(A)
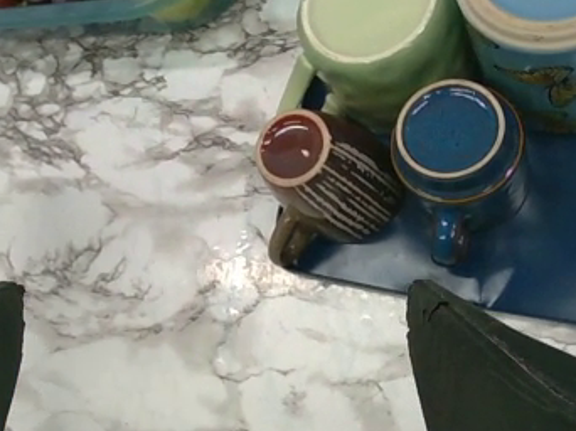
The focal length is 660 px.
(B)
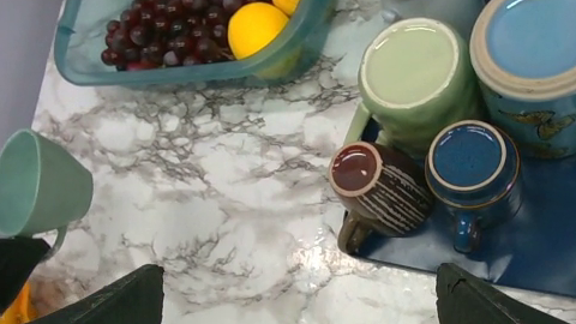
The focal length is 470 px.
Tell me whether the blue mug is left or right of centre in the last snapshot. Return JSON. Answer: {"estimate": "right"}
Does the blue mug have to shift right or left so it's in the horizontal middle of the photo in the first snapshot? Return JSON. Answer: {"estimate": "left"}
